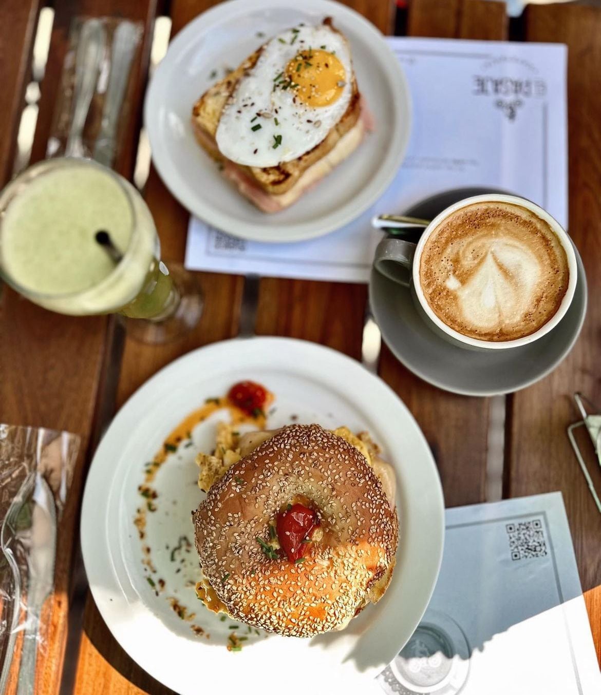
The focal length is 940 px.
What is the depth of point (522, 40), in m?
0.669
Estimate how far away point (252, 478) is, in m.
0.561
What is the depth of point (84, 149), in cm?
65.4
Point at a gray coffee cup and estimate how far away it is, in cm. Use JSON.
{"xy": [408, 273], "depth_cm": 58.1}
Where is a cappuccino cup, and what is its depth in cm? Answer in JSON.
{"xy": [486, 272], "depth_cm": 55.3}
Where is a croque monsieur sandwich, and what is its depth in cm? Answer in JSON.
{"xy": [284, 116], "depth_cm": 59.8}
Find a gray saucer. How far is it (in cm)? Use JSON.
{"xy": [459, 359], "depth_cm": 60.0}
